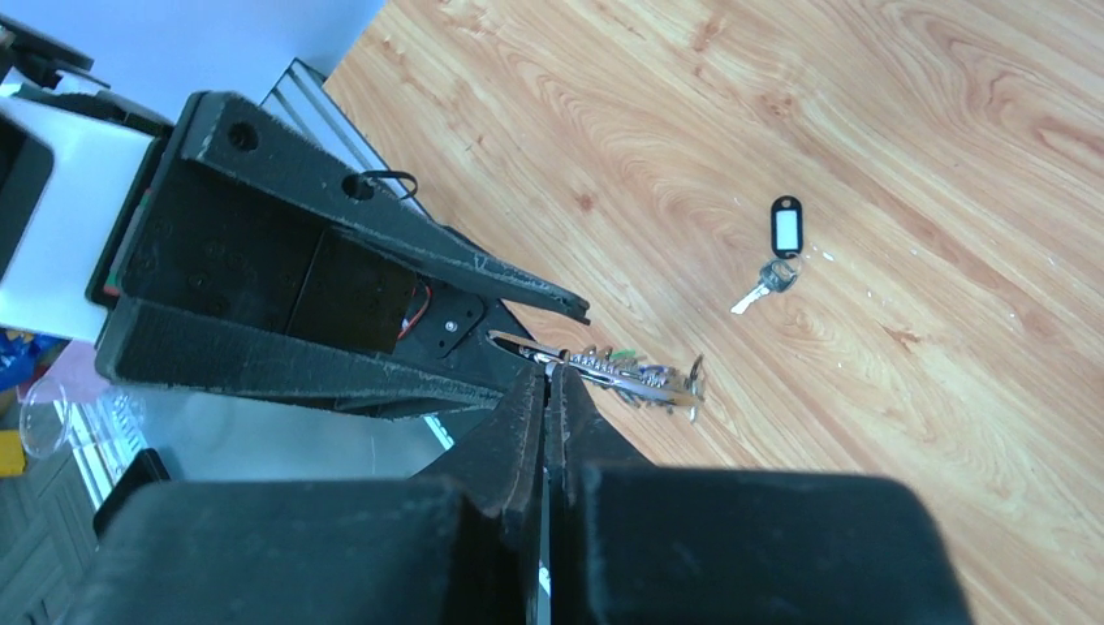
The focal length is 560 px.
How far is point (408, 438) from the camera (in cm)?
53.2
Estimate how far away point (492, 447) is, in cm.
8.9
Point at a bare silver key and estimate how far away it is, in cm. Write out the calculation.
Location: (776, 274)
Edges: (739, 313), (787, 265)
Size in pixels = √((787 − 739)² + (313 − 265)²) = 68 px
Physical size ≈ 5.0 cm
Distance from the camera = focal length × physical size ÷ size in pixels = 560 × 5.0 ÷ 68 = 41.2 cm
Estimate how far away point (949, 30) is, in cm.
39.1
